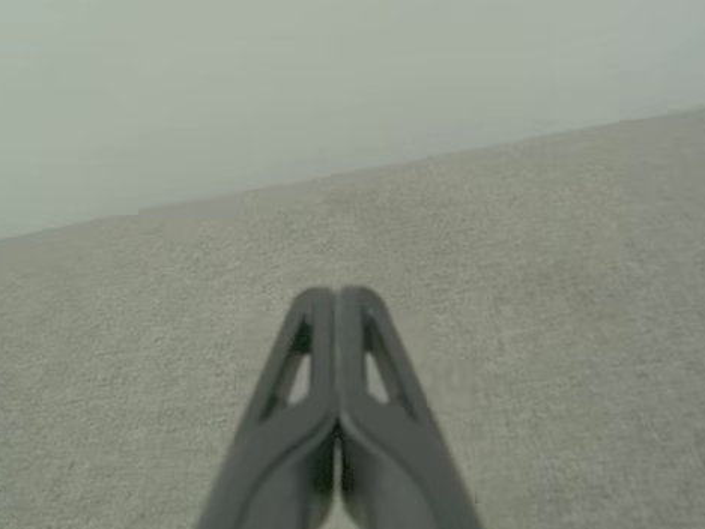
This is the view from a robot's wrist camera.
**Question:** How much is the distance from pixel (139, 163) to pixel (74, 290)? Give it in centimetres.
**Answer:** 33.2 cm.

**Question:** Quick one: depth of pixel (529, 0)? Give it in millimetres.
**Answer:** 626 mm.

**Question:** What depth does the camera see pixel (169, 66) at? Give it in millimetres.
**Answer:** 672 mm.

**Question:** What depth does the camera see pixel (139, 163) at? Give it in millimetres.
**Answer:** 722 mm.

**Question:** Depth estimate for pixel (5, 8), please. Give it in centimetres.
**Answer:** 65.5 cm.

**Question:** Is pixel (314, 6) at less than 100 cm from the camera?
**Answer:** Yes.

